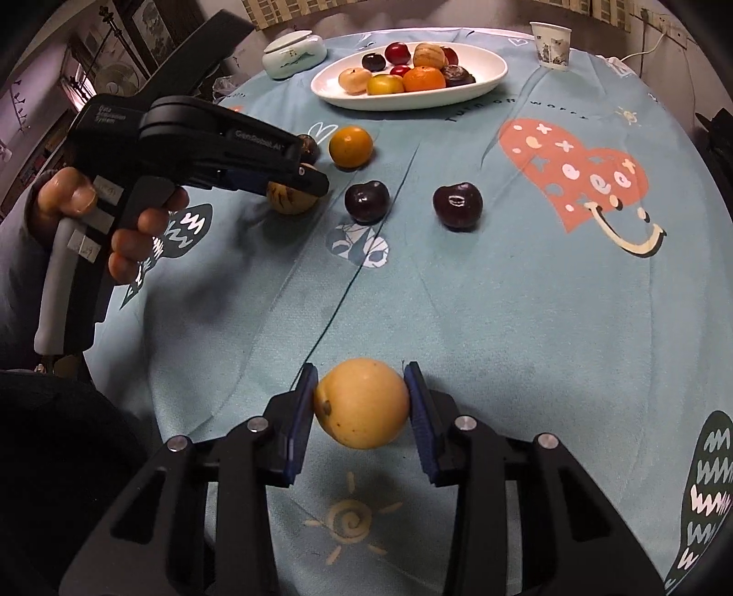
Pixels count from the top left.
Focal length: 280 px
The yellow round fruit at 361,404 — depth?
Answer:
About 95 mm
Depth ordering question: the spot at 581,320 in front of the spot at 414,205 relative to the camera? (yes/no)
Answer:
Yes
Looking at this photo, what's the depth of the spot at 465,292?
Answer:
About 155 mm
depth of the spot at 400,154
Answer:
About 217 mm
